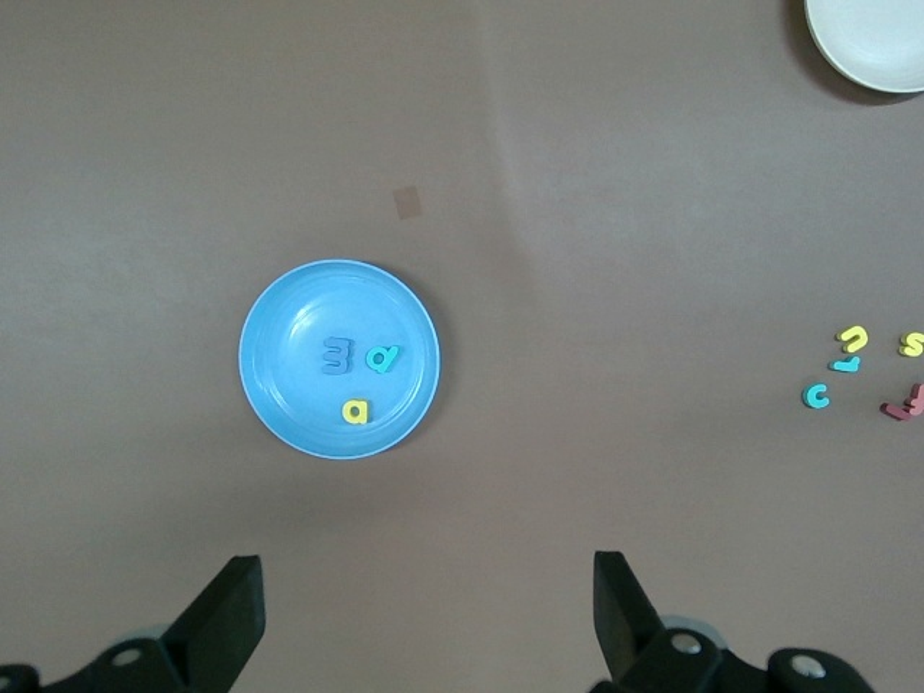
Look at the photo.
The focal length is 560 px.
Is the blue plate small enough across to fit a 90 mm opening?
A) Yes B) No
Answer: B) No
